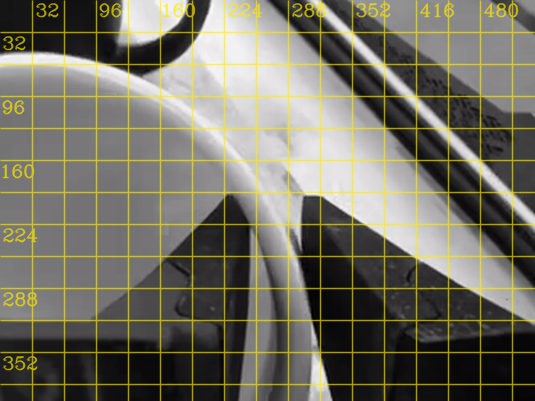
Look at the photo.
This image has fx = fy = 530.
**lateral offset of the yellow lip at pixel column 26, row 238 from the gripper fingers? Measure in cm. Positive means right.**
-5.6

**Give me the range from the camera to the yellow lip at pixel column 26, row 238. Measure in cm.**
11.9

